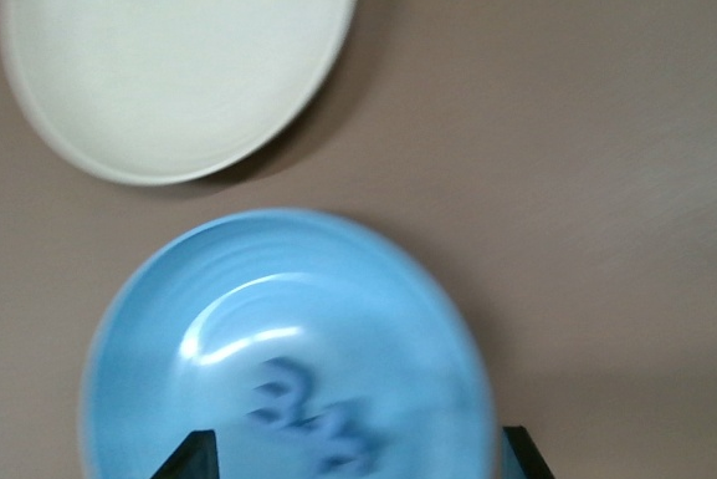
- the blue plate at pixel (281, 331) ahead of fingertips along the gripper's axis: 7.9 centimetres
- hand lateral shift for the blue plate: 4.4 centimetres left
